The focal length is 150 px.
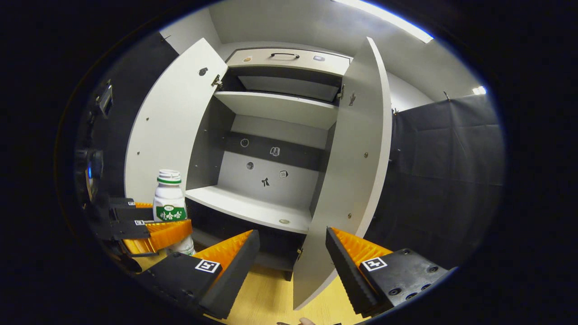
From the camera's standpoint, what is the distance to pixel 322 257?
8.76 inches

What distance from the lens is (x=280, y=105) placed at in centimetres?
49.4

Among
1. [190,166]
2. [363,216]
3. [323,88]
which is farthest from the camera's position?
[323,88]

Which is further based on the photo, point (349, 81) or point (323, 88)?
point (323, 88)

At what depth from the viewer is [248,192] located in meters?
0.66

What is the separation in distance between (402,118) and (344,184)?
123.8 cm

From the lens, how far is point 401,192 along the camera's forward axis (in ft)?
2.56

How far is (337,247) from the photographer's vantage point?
4.05 inches

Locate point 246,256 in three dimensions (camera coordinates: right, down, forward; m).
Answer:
(-0.038, 0.089, 0.099)

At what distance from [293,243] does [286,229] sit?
0.31 meters

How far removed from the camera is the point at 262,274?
0.46m

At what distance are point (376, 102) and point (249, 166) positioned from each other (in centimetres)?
60.1

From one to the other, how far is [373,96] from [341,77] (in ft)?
1.14

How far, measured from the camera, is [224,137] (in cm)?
63.1

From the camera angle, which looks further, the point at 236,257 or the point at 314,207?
the point at 314,207

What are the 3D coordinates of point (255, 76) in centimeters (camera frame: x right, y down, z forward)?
(-15.4, -45.7, 51.4)

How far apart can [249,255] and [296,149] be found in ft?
1.91

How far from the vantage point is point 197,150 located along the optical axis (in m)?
0.45

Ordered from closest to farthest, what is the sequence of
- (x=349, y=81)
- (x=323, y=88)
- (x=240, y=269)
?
(x=240, y=269) → (x=349, y=81) → (x=323, y=88)

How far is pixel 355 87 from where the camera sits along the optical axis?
26.2cm

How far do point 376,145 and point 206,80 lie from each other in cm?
54.1

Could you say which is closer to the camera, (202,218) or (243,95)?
(243,95)

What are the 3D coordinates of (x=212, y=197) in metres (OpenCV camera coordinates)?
(-0.292, 0.131, 0.473)
